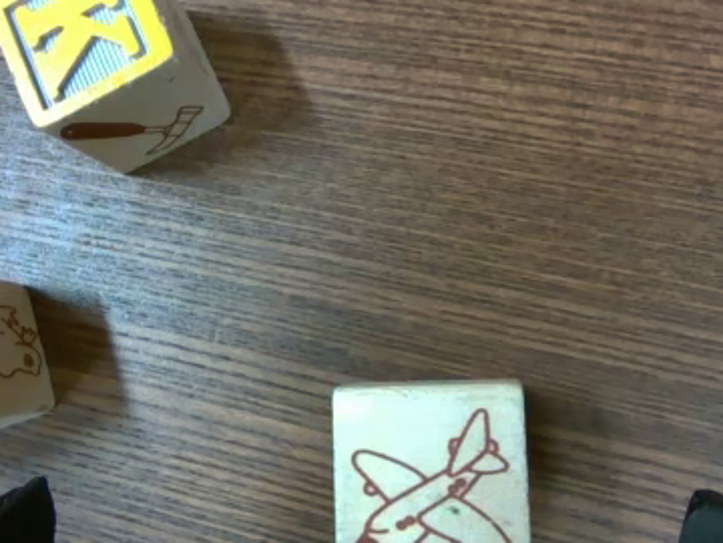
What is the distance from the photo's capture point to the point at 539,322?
13.0cm

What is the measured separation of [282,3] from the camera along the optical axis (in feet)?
0.480

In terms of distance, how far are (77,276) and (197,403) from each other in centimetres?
4.0

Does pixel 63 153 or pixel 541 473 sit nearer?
pixel 541 473

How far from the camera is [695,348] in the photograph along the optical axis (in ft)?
0.409

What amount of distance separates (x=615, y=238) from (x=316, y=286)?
0.061 metres

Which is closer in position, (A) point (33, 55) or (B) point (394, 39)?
(A) point (33, 55)

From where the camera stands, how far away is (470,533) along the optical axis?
9.8cm

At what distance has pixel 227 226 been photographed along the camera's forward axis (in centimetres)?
14.2

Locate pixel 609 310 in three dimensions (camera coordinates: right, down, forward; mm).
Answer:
(49, 8, 128)

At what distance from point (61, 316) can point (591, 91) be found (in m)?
0.124

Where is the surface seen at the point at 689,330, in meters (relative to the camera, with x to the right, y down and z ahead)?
(0.064, 0.012, 0.125)

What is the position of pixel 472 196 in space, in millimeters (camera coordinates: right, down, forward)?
(23, -15, 135)

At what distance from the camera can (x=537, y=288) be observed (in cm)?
13.0

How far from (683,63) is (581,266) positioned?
0.047 metres

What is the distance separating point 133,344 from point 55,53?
60mm

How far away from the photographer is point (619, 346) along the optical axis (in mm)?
127

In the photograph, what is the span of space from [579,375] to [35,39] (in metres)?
0.120

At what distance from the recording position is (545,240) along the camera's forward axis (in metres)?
0.131

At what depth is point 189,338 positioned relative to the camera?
14.0 centimetres
